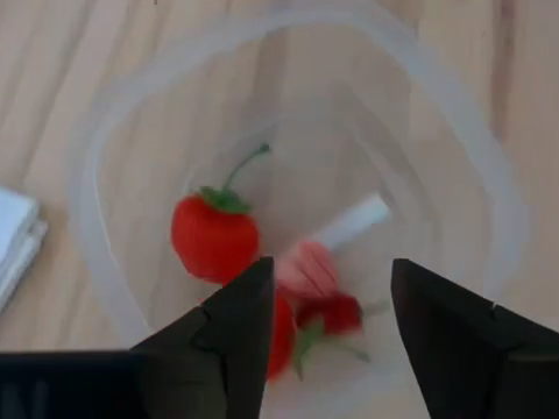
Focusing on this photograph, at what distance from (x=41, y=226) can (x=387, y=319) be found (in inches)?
7.46

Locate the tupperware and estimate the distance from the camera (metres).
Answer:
(483, 151), 0.200 metres

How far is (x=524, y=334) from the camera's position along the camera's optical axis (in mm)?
61

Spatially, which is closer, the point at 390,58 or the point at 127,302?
the point at 127,302

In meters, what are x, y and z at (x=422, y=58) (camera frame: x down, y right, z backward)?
(-0.089, 0.084, -0.218)

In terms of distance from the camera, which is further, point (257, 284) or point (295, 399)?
point (295, 399)

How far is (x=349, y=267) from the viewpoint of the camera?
0.625 feet

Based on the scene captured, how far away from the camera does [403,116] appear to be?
209 millimetres

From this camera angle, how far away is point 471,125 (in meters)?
0.205

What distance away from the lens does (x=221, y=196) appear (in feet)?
0.558

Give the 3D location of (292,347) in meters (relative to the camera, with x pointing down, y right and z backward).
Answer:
(0.059, 0.006, -0.160)

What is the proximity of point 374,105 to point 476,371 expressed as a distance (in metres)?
0.174

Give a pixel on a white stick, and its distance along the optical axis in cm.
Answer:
(349,219), 19.5 cm

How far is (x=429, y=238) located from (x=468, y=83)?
0.096 metres

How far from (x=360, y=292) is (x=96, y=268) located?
13.9cm

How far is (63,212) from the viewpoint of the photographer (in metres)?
0.215

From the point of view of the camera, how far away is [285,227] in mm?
199

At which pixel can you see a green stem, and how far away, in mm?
[226,200], 169 mm

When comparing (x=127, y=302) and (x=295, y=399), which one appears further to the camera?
(x=127, y=302)

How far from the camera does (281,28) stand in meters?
0.232
